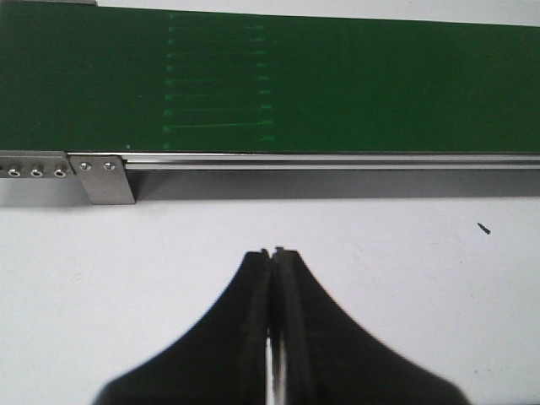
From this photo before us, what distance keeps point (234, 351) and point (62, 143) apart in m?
0.26

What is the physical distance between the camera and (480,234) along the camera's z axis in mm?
366

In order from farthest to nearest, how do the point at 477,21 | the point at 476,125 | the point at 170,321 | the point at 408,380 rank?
the point at 477,21 → the point at 476,125 → the point at 170,321 → the point at 408,380

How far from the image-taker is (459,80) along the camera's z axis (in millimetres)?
358

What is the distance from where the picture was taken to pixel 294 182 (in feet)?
1.22

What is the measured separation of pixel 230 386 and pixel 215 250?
0.908 ft

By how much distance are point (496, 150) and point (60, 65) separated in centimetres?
34.0

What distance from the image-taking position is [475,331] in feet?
1.06

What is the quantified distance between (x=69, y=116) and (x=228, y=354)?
0.907ft

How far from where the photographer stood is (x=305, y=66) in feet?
1.13

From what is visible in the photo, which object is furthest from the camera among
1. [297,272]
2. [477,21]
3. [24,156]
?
[477,21]

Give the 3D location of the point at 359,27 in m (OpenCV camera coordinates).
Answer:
(0.080, -0.142, 0.377)

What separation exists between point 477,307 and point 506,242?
7.2cm

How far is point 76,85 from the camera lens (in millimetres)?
309

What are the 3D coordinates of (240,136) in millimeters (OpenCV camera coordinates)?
(-22, -35, 302)

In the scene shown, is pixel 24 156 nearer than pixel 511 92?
Yes

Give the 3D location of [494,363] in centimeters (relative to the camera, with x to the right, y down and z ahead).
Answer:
(16.8, 13.4, 31.2)

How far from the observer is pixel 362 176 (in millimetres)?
384

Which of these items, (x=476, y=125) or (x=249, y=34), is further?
(x=249, y=34)

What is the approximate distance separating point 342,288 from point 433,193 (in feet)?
0.43

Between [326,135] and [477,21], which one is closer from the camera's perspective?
[326,135]

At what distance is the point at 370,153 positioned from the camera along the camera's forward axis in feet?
1.01

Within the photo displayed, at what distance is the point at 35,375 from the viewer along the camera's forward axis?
0.27 meters
